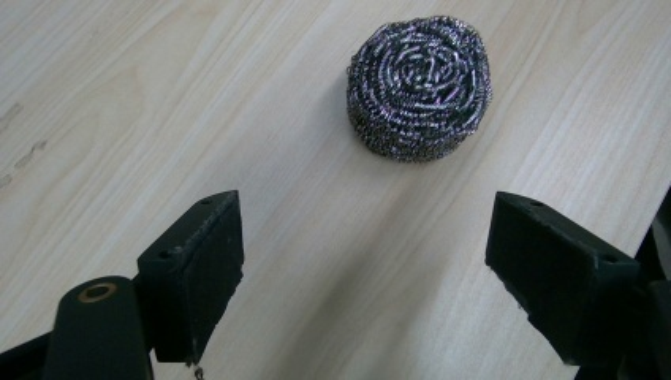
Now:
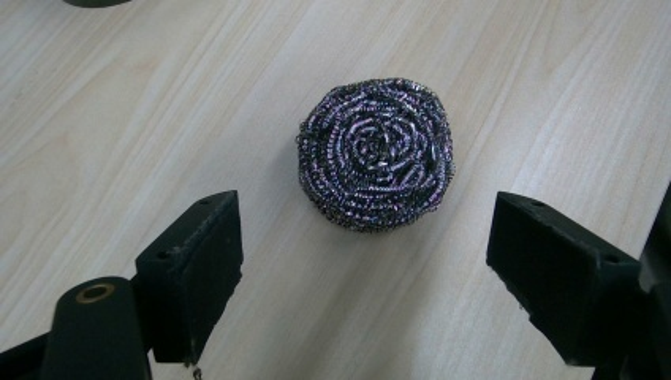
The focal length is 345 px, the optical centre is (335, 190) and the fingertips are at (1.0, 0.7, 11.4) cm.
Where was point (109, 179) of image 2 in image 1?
[171, 107]
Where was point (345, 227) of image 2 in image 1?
[385, 153]
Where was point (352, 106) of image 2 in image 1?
[401, 38]
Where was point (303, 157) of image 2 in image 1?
[353, 83]
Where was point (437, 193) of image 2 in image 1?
[475, 116]
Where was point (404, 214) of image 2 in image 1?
[444, 132]
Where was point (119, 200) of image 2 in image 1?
[179, 125]
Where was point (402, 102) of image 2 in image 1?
[447, 35]
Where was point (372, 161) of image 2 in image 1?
[418, 82]
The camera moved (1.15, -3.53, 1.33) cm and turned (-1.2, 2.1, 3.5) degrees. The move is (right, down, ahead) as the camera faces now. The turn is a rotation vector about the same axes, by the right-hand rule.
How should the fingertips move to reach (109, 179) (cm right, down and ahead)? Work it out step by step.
Same point in image 1: (171, 107)
Lens distortion: small
Corrected for the turn = (171, 107) rotated by (1.2, -2.1, -3.5) degrees = (149, 109)
Parallax in y = 109 − 179 = -70 px
Pixels from centre = 109 − 190 = -81 px
Depth = (focal length × move down − pixels from centre × move ahead) / parallax = (345 × (-3.53) − (-81) × 1.33) / (-70) = (-1217.85 − (-107.73)) / (-70) = -1110.12 / (-70) = 15.9 cm
Right of the camera = (x − centre x) × depth / focal length = (109 − 335) × 15.9 / 345 = -10.4 cm
Down from the camera = (y − centre y) × depth / focal length = (179 − 190) × 15.9 / 345 = -0.5 cm
From the fingertips = (right, down, depth) − fingertips = (-10.4, -0.5, 15.9) − (1.0, 0.7, 11.4) = (-11.4, -1.2, 4.5) cm
Would closing now pinch that exact spot? no
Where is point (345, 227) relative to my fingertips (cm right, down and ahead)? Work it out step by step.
Same point in image 1: (385, 153)
Lens distortion: small
Corrected for the turn = (385, 153) rotated by (1.2, -2.1, -3.5) degrees = (370, 143)
Parallax in y = 143 − 227 = -84 px
Pixels from centre = 143 − 190 = -47 px
Depth = (focal length × move down − pixels from centre × move ahead) / parallax = (345 × (-3.53) − (-47) × 1.33) / (-84) = (-1217.85 − (-62.51)) / (-84) = -1155.34 / (-84) = 13.8 cm
Right of the camera = (x − centre x) × depth / focal length = (345 − 335) × 13.8 / 345 = 0.4 cm
Down from the camera = (y − centre y) × depth / focal length = (227 − 190) × 13.8 / 345 = 1.5 cm
From the fingertips = (right, down, depth) − fingertips = (0.4, 1.5, 13.8) − (1.0, 0.7, 11.4) = (-0.6, 0.8, 2.4) cm
Would closing now pinch that exact spot? no
